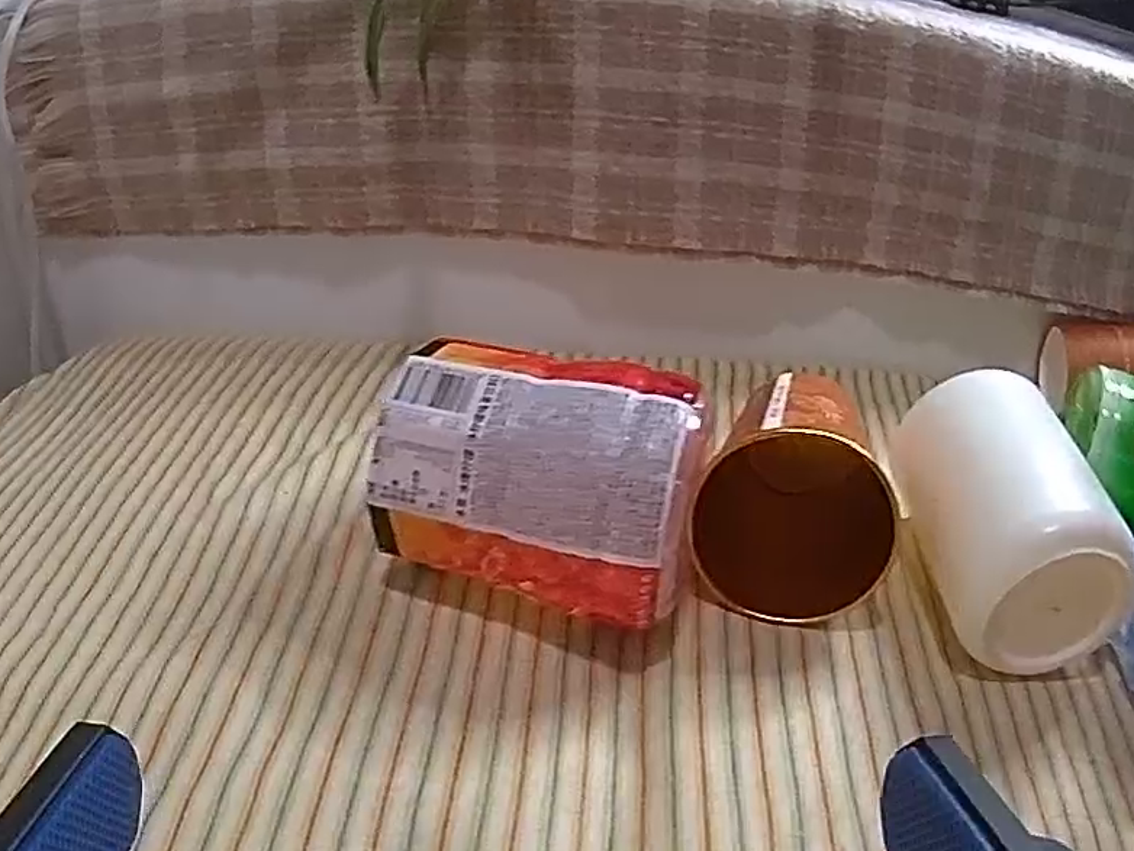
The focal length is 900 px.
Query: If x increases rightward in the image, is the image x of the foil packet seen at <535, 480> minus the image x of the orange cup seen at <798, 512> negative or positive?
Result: negative
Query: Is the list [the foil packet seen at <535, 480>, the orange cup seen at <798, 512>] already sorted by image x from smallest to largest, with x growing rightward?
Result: yes
